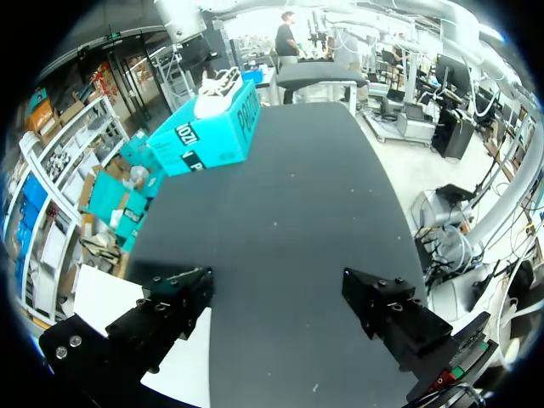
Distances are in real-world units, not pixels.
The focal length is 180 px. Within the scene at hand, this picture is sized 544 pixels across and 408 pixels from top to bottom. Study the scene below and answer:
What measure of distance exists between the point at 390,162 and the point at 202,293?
177.2 centimetres

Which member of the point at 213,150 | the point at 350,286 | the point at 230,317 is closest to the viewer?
the point at 350,286

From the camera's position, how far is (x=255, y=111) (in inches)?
24.56

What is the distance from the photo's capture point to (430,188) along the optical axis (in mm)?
1151

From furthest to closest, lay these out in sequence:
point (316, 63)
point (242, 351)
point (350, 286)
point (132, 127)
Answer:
point (132, 127)
point (316, 63)
point (242, 351)
point (350, 286)

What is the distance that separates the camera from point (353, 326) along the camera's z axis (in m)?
0.216

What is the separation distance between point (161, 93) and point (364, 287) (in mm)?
4188

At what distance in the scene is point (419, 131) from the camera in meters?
1.353

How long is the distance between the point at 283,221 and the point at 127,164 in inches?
89.95

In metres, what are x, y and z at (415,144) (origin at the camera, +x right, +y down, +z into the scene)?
(1.575, -0.731, 1.509)

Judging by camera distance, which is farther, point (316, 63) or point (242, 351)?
point (316, 63)

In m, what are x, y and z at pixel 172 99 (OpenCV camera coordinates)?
(-2.116, -2.230, 2.688)

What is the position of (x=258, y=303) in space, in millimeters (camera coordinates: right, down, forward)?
(-30, 156, 266)

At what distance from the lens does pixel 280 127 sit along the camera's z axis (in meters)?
0.583

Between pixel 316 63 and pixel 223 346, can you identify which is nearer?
pixel 223 346

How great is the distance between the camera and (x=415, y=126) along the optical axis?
1321 millimetres

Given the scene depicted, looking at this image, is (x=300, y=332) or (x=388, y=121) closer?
(x=300, y=332)

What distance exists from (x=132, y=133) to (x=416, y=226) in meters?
3.668

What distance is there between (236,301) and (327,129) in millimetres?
550

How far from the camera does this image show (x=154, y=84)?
2.276 m

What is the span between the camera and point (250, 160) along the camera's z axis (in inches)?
19.41

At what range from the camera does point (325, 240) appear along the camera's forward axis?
31.4 centimetres

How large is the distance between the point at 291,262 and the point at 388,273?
175 mm
